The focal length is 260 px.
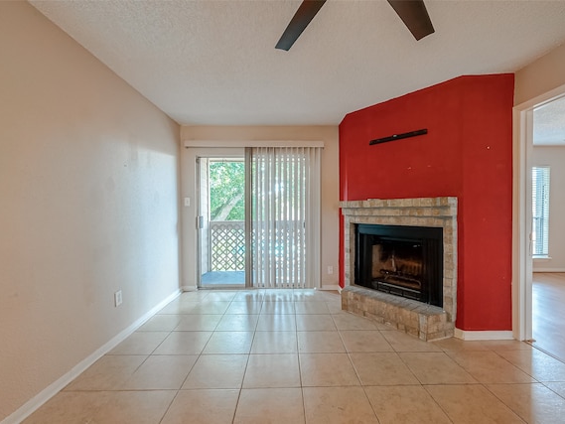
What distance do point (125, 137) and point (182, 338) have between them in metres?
1.88

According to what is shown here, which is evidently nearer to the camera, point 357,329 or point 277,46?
point 277,46

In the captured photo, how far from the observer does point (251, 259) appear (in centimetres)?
362

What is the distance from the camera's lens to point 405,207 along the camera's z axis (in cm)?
242

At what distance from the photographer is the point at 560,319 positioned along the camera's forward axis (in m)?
2.55

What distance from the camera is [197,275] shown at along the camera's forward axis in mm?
3735

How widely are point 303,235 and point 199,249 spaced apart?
150 centimetres

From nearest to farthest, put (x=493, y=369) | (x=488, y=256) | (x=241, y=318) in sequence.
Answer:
(x=493, y=369) < (x=488, y=256) < (x=241, y=318)

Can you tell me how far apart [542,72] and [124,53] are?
3.13 m

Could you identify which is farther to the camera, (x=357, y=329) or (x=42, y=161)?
(x=357, y=329)

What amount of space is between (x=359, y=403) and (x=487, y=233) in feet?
5.69

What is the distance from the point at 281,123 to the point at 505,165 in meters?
2.48

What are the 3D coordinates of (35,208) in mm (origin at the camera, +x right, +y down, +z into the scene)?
(-1409, -22, 1528)

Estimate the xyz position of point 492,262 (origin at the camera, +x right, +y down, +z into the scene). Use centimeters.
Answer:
(180, 44, 218)

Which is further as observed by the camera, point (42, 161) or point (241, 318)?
point (241, 318)

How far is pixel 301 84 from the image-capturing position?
7.86ft

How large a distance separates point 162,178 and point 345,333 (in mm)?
2609

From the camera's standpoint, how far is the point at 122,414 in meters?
1.49

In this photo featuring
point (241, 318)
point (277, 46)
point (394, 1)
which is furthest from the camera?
point (241, 318)

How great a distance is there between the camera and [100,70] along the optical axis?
2.07 metres

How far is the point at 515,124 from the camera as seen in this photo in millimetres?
2112

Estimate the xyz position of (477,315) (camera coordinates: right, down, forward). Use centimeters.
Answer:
(168, 89, 219)

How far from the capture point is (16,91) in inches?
56.0
